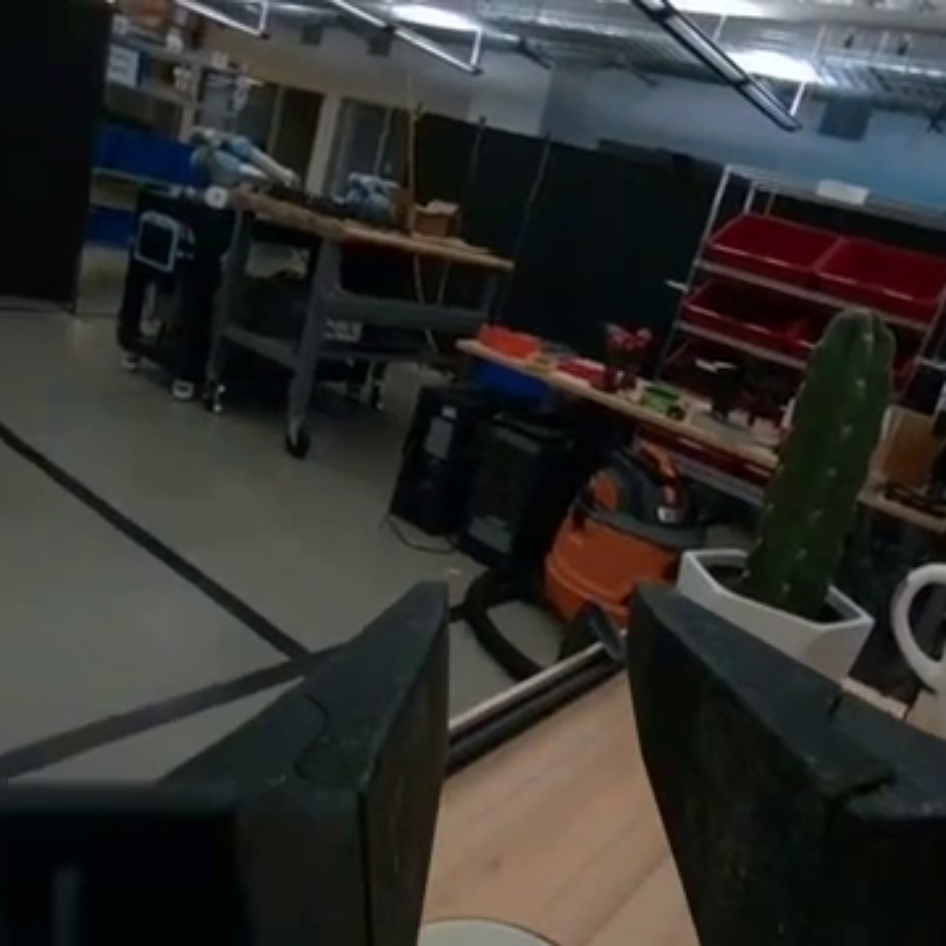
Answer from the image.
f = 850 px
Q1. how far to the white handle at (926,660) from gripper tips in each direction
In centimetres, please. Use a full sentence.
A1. Relative to the jaws and in their own frame, the white handle at (926,660) is 23.6 centimetres to the right, 19.4 centimetres down and 30.5 centimetres forward.

